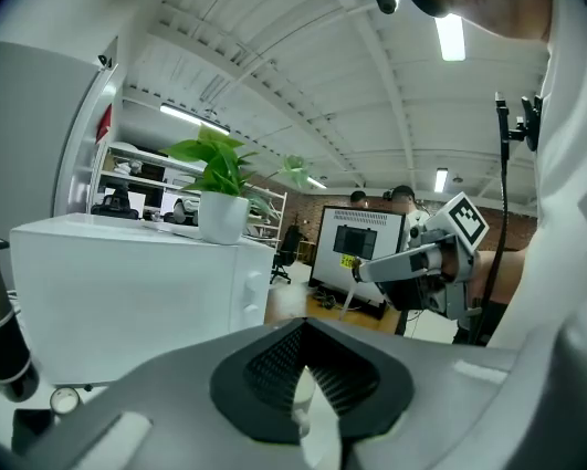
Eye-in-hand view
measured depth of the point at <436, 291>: 0.6 ft
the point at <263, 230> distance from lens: 13.1 ft
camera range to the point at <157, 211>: 7.1 ft
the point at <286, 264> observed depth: 10.7 ft
